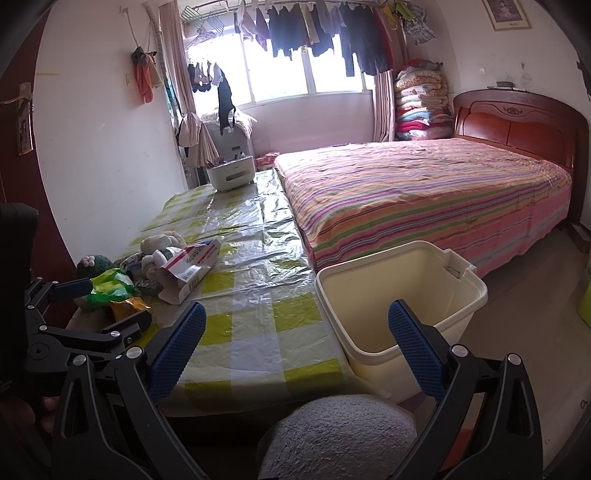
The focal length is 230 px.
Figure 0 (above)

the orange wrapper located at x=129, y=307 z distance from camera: 25.3 cm
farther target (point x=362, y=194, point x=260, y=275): point x=362, y=194
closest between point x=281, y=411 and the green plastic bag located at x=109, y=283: point x=281, y=411
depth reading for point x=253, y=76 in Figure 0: 224.3 cm
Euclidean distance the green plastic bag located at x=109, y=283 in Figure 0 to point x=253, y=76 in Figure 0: 288.3 cm
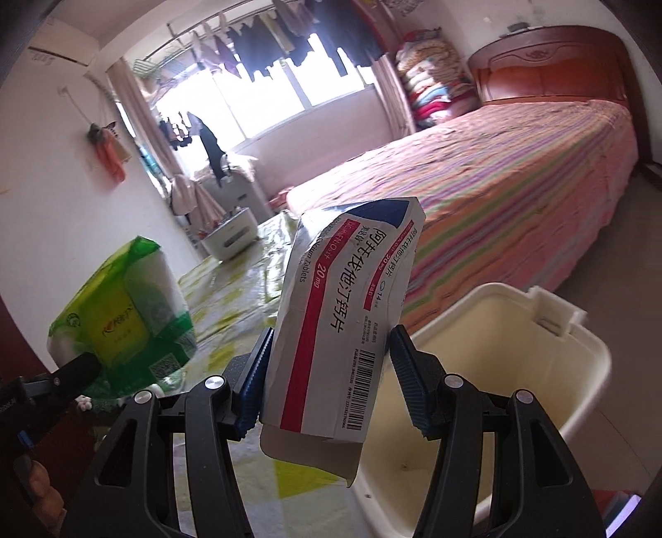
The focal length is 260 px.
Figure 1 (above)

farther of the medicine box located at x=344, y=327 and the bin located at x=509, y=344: the bin
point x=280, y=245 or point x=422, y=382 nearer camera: point x=422, y=382
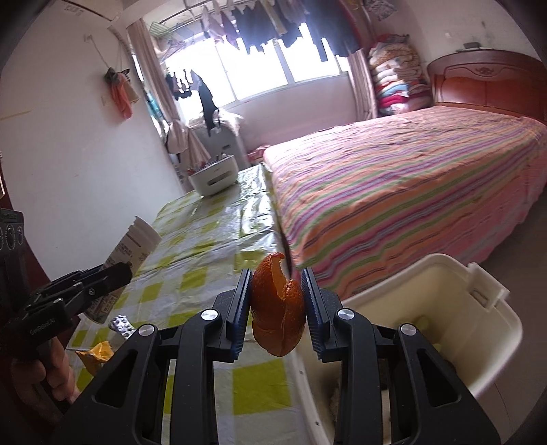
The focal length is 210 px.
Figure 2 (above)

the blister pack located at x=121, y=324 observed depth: 25.7 cm
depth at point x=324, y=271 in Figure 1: 10.0 cm
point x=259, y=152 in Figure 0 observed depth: 268.9 cm
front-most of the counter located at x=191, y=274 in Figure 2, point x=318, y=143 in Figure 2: the counter located at x=191, y=274 in Figure 2
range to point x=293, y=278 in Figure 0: 33.6 cm
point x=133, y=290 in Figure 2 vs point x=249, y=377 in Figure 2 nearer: point x=249, y=377 in Figure 2
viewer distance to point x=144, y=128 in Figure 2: 126.3 cm
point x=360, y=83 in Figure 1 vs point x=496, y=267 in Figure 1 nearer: point x=496, y=267 in Figure 1
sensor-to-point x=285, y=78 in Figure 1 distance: 218.0 cm
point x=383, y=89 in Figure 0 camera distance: 230.6 cm
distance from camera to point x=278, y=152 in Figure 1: 248.7 cm
